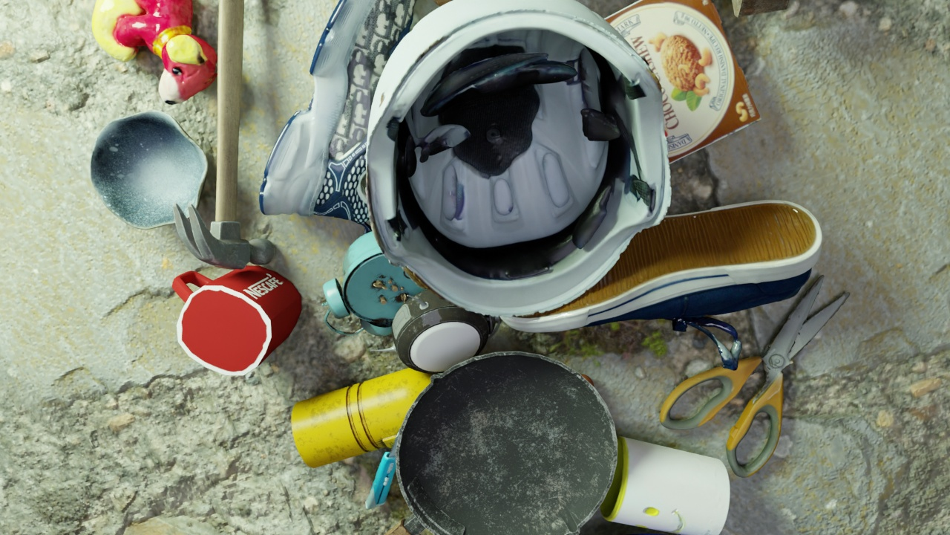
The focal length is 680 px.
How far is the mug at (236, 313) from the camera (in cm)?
65.5
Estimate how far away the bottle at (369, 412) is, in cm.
68.4
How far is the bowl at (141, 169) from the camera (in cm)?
65.3
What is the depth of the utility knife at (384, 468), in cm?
68.2
